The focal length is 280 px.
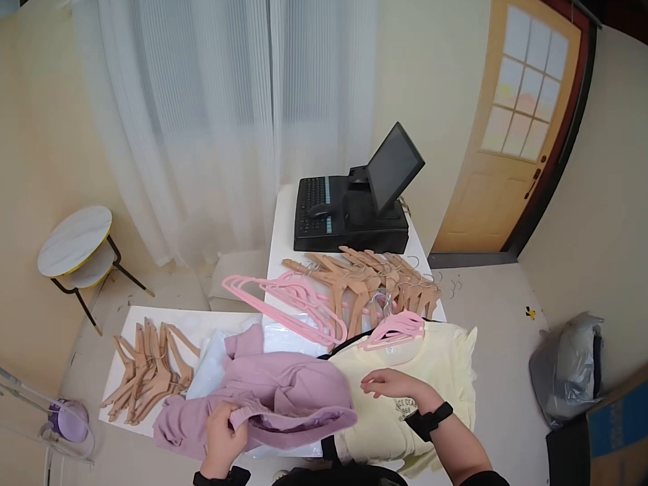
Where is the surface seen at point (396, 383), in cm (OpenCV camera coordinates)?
(14.1, 26.0, 45.6)

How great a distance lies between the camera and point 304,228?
96.7 centimetres

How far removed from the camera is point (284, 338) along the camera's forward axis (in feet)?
2.450

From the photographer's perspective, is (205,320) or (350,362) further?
(205,320)

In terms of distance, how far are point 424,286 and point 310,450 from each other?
1.962 ft

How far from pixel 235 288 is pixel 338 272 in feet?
1.118

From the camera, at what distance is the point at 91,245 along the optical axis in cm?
98.6

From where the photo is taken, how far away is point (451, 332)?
0.732m

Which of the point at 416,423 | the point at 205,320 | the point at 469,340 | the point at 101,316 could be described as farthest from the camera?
the point at 101,316

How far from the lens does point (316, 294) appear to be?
32.55 inches

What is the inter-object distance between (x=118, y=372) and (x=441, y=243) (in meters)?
1.928

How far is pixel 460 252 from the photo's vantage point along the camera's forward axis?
1.889 metres

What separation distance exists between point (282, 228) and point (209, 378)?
2.034ft

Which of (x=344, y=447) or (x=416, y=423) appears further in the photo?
(x=344, y=447)

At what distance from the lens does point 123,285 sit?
5.083 feet

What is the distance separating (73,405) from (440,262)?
2570 mm

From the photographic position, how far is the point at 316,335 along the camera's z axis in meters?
0.745

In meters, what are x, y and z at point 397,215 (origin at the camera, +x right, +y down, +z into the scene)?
(0.264, -0.096, 0.965)

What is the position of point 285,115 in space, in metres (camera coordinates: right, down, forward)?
(-0.150, -0.529, 1.052)

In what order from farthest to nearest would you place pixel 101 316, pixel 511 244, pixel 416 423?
pixel 511 244
pixel 101 316
pixel 416 423

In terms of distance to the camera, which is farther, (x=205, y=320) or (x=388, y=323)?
(x=205, y=320)

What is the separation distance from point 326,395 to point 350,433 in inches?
4.71

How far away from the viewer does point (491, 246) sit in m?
1.865
